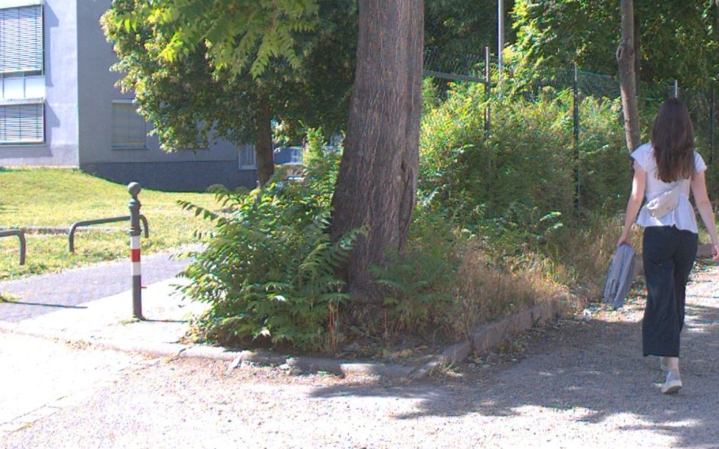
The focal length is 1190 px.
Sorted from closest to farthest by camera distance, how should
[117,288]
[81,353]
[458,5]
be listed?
[81,353], [117,288], [458,5]

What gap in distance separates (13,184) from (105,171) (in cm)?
628

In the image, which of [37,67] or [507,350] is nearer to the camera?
[507,350]

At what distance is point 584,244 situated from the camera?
39.6 feet

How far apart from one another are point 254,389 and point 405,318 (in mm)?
1235

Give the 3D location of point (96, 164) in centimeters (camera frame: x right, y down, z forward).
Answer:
(-850, -188, 3942)

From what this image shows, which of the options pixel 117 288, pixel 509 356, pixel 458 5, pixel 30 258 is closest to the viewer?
pixel 509 356

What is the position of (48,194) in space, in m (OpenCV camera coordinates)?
(-8.16, -0.77, 32.16)

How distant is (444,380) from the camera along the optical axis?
721 centimetres

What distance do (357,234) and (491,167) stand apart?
11.2 ft

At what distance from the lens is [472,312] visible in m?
8.13

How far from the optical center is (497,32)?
74.9 feet

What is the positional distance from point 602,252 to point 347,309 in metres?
4.44

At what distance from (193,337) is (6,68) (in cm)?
3434

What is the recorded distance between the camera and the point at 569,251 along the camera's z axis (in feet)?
38.8

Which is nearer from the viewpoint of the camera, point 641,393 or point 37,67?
point 641,393

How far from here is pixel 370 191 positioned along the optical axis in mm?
8193

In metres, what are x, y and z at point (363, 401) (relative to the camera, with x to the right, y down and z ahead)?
(0.04, 1.14, 8.15)

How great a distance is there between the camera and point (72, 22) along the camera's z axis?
38.8 meters

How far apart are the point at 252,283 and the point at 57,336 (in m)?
1.85

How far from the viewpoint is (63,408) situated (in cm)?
696

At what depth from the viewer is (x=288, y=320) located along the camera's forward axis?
25.9ft

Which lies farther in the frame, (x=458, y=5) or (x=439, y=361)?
(x=458, y=5)
